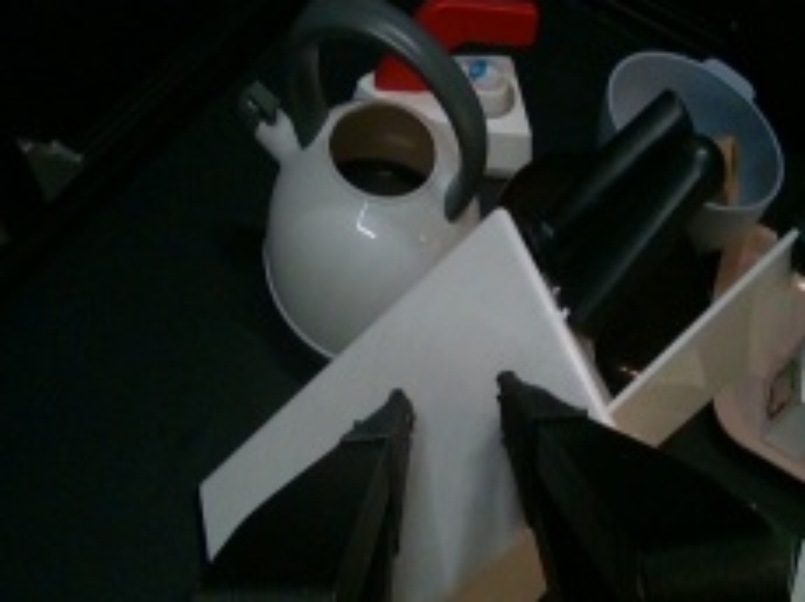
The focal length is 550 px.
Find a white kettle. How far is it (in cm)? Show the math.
Location: (323, 243)
Endpoints: (268, 239), (449, 58)
Span in the image = √((449 − 268)² + (239 − 58)²) = 256 px
Physical span ≈ 11.9 cm
Distance = focal length × physical span / span in the image = 550 × 11.9 / 256 = 25.6 cm
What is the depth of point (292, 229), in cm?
27.2
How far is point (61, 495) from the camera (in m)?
0.244
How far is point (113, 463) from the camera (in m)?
0.254
